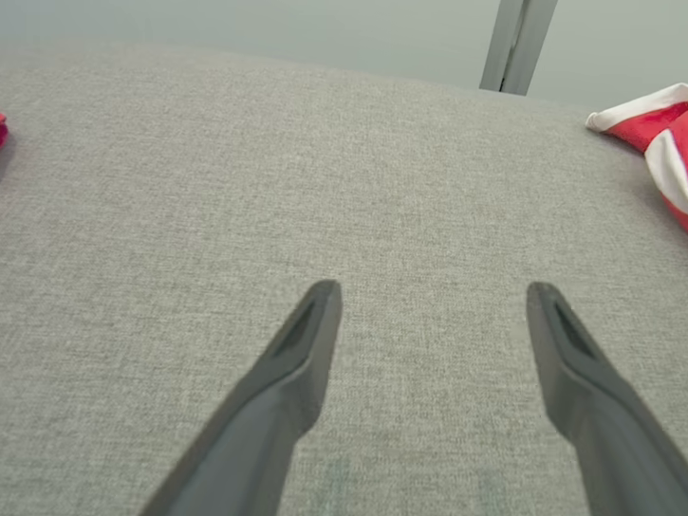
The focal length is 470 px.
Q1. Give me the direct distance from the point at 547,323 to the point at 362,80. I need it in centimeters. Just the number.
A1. 33.1

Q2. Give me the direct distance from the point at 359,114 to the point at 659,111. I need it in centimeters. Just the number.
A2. 20.7

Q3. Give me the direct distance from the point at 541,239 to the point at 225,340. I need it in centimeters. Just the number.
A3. 15.5

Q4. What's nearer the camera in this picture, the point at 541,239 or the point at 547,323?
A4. point at 547,323

